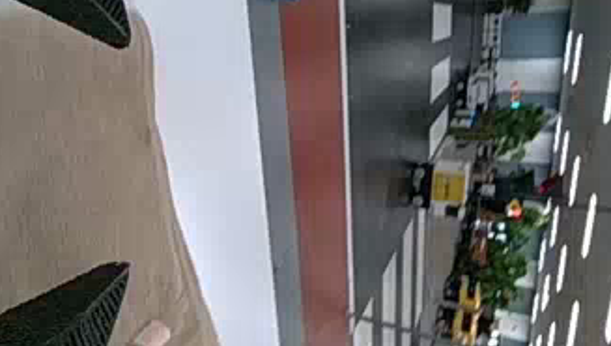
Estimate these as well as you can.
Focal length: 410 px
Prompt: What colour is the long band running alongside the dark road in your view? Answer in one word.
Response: Red

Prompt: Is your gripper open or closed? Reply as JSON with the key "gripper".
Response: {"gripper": "open"}

Prompt: Is the spot at pixel (365, 180) or is the spot at pixel (281, 122) the farther one from the camera? Answer in JSON.
Response: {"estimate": "spot at pixel (365, 180)"}

Prompt: how far is the point at (56, 156) from the spot at pixel (12, 154) in real life
Use m. Answer in JSON.
Response: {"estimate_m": 0.03}

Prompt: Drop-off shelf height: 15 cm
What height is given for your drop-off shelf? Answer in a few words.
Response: 15 cm

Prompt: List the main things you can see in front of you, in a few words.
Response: Tan surface, white strip, street, vehicles, trees

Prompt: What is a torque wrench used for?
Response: A torque wrench is used to tighten bolts or nuts to a set torque.

Prompt: I'd like the distance from the camera to the point at (56, 156). Use m. Answer in JSON.
Response: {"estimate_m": 0.29}

